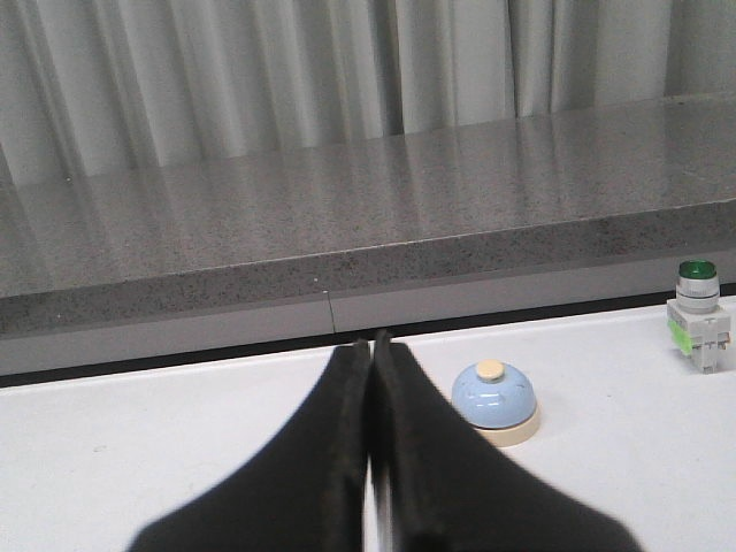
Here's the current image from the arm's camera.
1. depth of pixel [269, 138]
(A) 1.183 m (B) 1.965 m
A
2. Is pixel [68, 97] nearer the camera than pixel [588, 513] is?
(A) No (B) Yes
A
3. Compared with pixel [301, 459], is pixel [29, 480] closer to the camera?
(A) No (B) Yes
A
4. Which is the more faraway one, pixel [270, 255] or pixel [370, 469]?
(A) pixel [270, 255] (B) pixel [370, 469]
A
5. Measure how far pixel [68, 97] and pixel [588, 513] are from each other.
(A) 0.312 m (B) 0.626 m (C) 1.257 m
C
